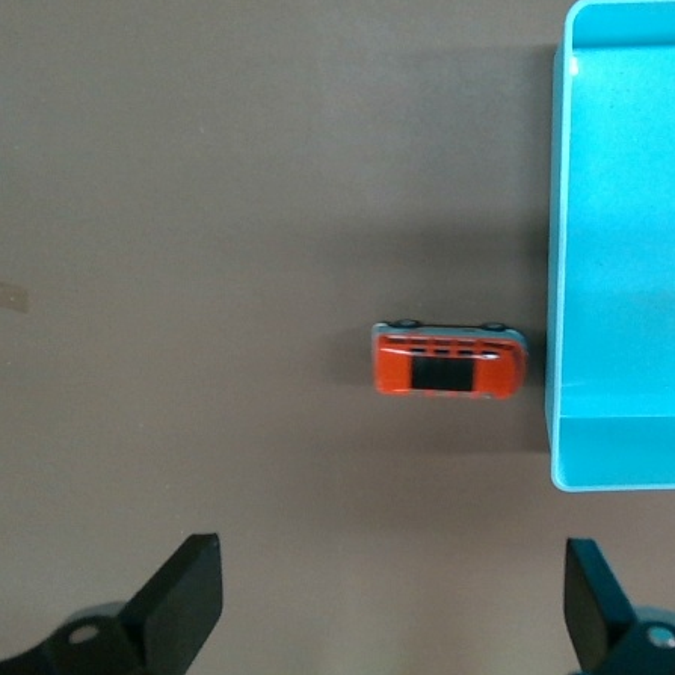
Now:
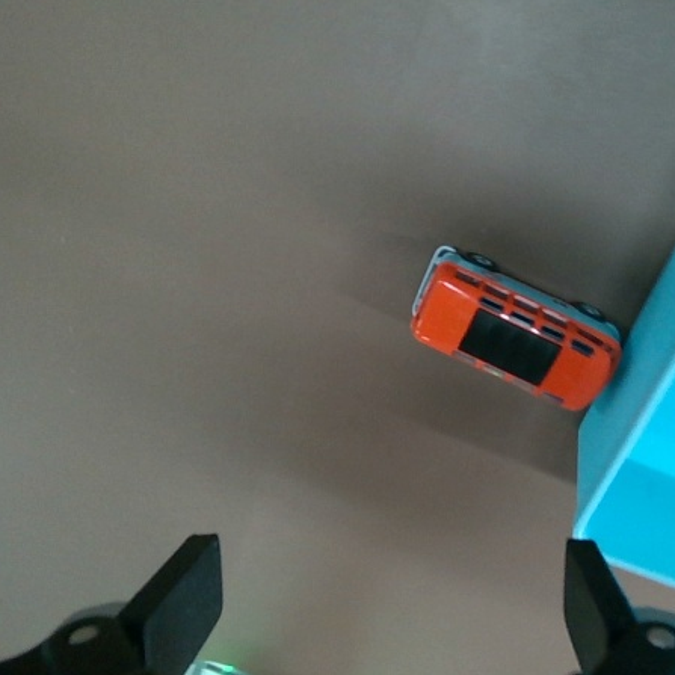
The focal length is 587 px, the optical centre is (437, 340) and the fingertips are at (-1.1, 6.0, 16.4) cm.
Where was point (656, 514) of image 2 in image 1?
[608, 449]
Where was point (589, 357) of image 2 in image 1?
[497, 358]
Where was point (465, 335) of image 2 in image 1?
[412, 378]
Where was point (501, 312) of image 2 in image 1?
[427, 353]
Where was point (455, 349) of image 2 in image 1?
[409, 389]
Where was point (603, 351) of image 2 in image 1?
[505, 350]
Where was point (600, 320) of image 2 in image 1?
[500, 330]
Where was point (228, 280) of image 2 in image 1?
[250, 404]
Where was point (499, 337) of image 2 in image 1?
[432, 370]
